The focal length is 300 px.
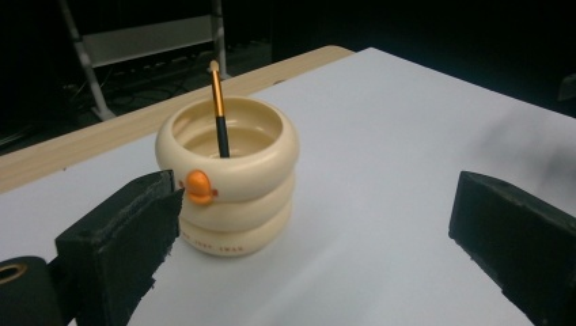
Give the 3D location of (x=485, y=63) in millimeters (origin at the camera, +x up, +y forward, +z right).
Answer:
(243, 709, 479)

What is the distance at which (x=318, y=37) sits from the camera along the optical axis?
140.1 cm

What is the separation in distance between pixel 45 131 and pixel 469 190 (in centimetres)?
186.9

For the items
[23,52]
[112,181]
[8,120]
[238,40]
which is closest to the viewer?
[112,181]

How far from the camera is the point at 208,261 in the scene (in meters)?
0.242

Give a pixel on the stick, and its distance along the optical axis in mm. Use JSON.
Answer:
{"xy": [219, 116], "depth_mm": 237}

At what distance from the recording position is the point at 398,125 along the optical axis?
1.358 ft

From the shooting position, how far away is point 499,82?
0.694 meters

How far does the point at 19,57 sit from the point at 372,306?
1455mm

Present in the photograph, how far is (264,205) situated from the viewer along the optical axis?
0.705ft

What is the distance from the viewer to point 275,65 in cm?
58.4

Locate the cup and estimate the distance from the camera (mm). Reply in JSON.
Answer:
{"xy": [227, 184], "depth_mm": 185}

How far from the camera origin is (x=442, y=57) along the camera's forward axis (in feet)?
2.641

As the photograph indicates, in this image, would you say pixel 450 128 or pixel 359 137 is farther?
pixel 450 128

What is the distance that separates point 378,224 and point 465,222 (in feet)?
0.665

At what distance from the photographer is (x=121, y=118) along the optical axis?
0.417 metres

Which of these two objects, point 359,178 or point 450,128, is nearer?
point 359,178

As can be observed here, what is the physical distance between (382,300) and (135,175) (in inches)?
10.32

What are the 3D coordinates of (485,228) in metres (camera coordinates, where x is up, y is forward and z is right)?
(-0.018, 0.081, 0.055)
